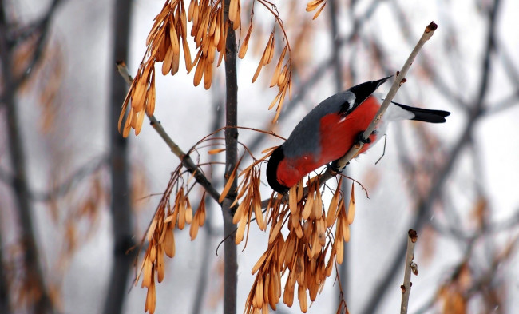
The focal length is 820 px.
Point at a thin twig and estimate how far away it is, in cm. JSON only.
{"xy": [379, 113], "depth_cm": 53.7}
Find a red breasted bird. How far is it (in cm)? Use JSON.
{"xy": [337, 133], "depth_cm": 68.5}
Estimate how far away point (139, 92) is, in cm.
51.0
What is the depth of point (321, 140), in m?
0.673
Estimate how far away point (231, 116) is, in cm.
53.9
